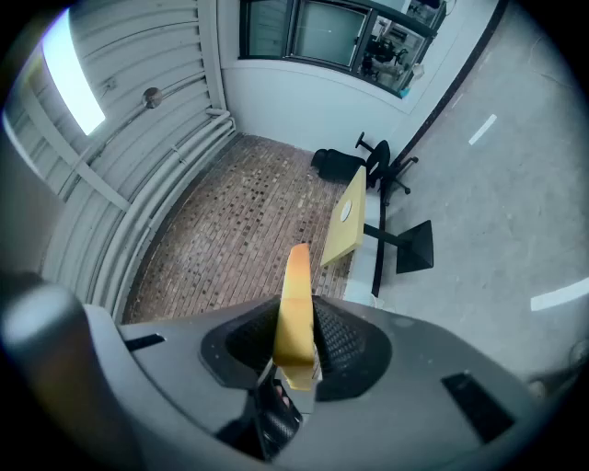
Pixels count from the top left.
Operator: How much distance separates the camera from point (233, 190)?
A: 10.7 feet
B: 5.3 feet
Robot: B: 5.3 feet
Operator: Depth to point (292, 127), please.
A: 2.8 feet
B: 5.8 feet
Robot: B: 5.8 feet
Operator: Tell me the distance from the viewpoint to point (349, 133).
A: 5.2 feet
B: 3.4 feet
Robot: A: 5.2 feet
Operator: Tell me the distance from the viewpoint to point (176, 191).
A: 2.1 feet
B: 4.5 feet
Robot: B: 4.5 feet
